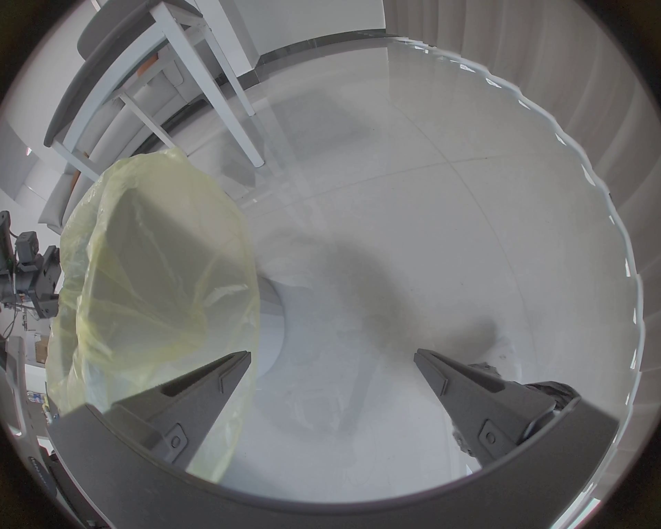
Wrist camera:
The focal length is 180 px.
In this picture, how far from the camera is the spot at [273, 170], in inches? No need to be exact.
Approximately 15 in.
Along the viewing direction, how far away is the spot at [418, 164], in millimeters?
Somewhere near 301 mm.
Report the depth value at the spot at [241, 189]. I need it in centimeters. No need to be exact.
It's 38 cm away.
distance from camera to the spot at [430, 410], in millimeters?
About 179 mm.
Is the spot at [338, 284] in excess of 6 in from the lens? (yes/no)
Yes.
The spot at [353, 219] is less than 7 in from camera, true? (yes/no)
No.
